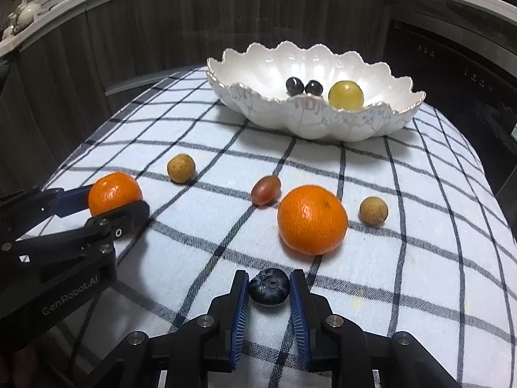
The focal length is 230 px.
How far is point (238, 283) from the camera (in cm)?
10.3
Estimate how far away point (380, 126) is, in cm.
19.3
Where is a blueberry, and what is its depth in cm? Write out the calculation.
Pixel: (269, 287)
Endpoints: (269, 268), (269, 307)
Size in the image = 307 - 268 = 39 px
True size: about 2.0 cm
Distance from the camera = focal length * true size / size in the image = 230 * 2.0 / 39 = 11.8 cm
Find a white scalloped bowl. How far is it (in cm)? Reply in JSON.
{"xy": [265, 112], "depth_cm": 20.1}
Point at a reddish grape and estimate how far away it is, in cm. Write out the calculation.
Pixel: (265, 190)
Endpoints: (257, 205), (273, 175)
Size in the image = sqrt((273 - 257)^2 + (205 - 175)^2) = 34 px
True size: about 2.7 cm
Distance from the camera = focal length * true size / size in the image = 230 * 2.7 / 34 = 18.3 cm
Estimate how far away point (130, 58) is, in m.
0.531
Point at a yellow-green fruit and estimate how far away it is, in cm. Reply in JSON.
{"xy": [346, 95], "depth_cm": 25.6}
